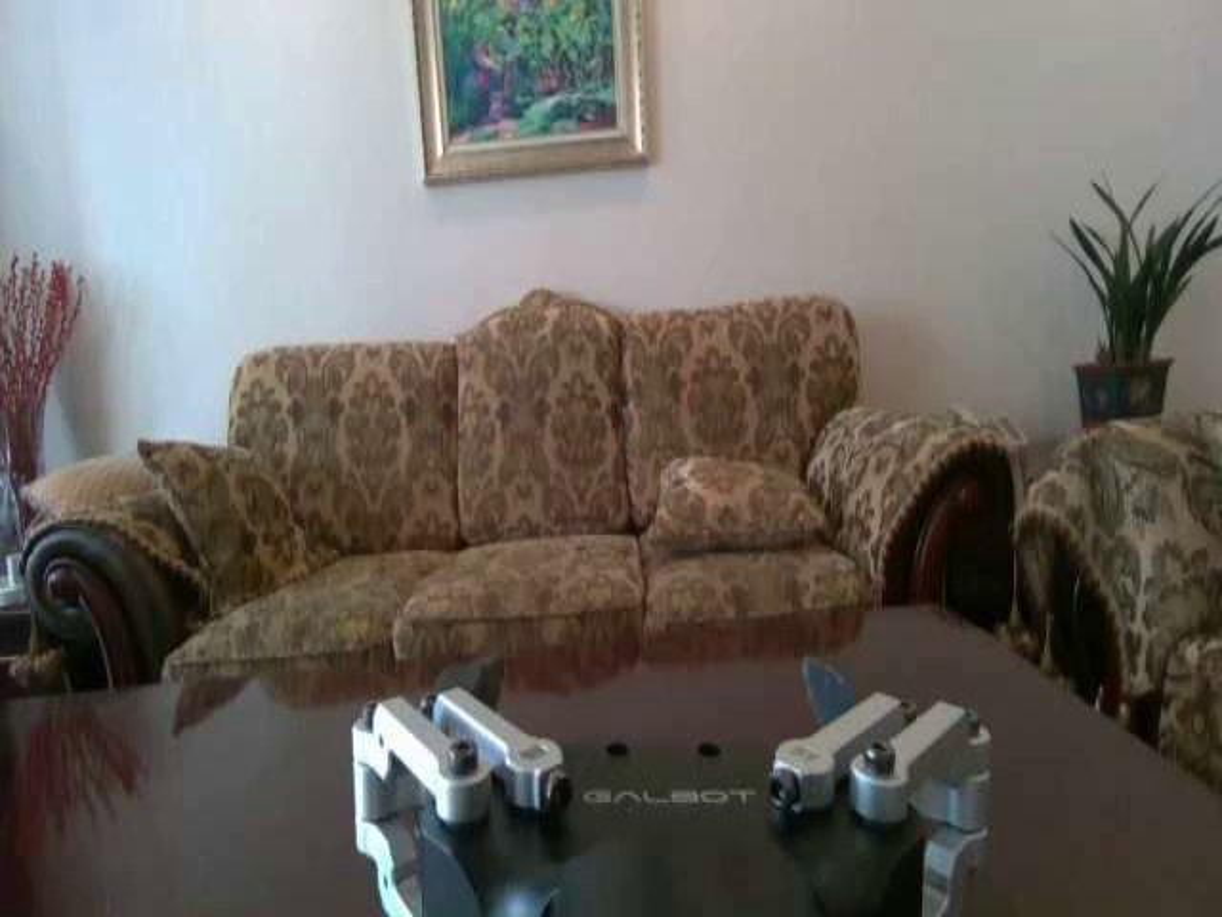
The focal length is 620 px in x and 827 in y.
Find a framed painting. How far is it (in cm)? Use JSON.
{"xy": [533, 83], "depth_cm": 216.1}
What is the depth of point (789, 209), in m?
2.185
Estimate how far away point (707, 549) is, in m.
1.534
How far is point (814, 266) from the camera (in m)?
2.197
